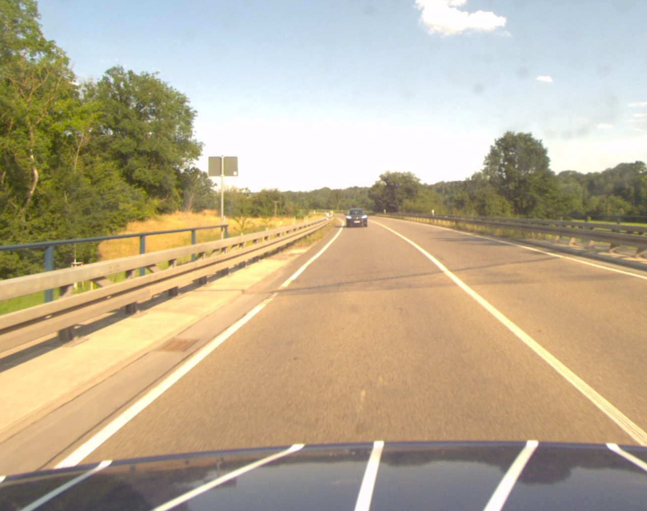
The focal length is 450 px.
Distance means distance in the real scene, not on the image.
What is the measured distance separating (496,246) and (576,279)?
27.6ft

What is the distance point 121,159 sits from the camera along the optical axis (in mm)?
63657

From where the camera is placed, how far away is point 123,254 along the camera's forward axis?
4315cm

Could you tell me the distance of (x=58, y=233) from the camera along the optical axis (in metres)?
34.0

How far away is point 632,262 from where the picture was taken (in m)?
10.6

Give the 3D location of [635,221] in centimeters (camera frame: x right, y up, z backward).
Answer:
(931, 98, -1238)

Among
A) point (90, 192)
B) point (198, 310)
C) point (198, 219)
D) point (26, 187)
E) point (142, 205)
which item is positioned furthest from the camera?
point (198, 219)

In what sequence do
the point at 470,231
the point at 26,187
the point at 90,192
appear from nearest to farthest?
the point at 470,231, the point at 26,187, the point at 90,192

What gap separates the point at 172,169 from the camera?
7453cm

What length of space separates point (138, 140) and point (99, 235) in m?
29.3

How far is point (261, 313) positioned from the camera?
7938 millimetres

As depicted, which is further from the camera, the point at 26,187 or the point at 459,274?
the point at 26,187

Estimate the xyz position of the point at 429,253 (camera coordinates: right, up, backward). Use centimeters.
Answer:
(370, 8, -1526)

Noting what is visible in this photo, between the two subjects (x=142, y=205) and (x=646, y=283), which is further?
(x=142, y=205)

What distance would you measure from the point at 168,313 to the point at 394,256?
8.55 metres

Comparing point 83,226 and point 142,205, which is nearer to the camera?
point 83,226

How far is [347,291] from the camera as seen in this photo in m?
9.48

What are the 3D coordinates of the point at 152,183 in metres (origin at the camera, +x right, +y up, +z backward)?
(-25.18, 11.12, -71.72)

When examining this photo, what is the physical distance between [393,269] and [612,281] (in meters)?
5.08

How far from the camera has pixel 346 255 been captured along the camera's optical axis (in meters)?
16.6

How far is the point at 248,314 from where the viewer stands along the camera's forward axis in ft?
26.1

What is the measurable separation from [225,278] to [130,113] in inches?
2338

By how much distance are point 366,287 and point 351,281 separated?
2.61ft
